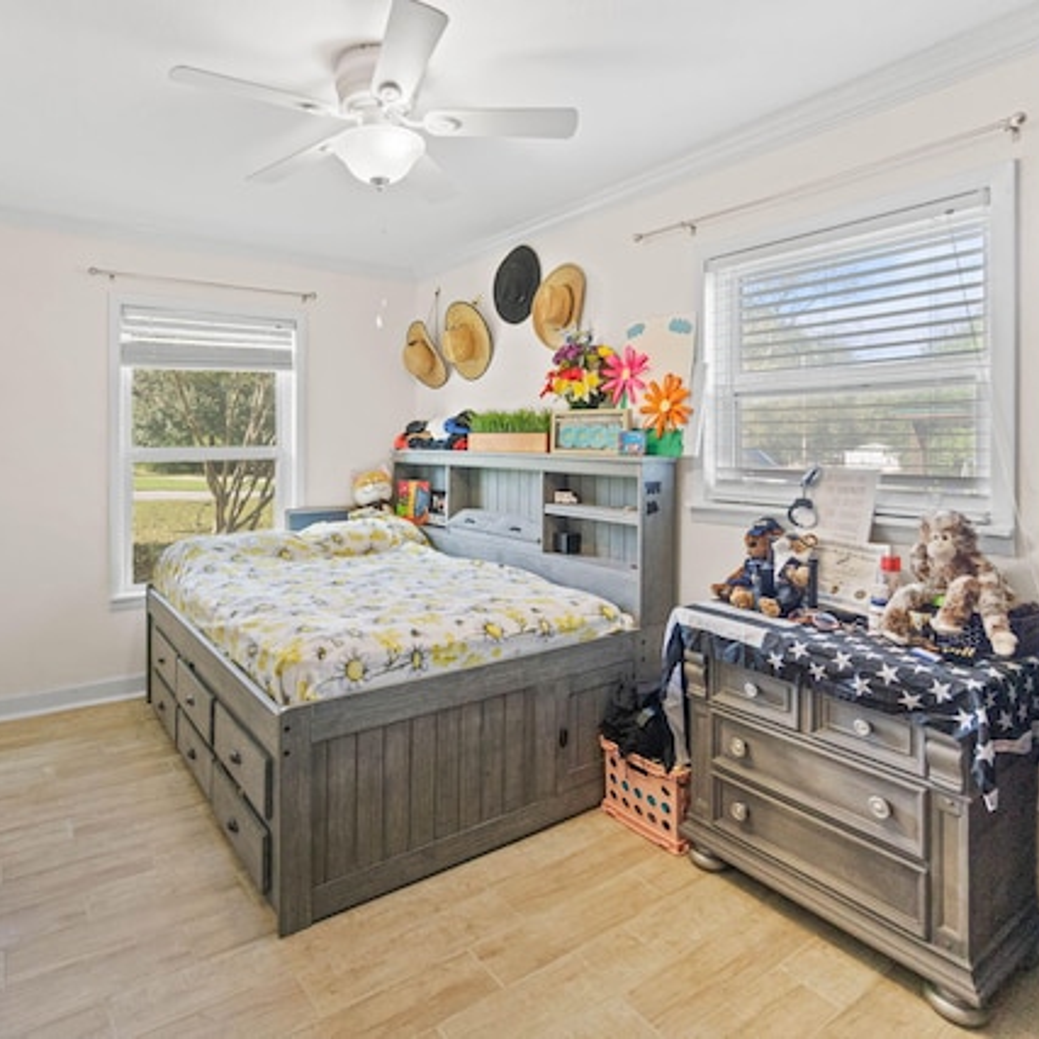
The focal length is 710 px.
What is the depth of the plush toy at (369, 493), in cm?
446.9
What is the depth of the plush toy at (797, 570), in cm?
229.3
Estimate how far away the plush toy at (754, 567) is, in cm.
238.5
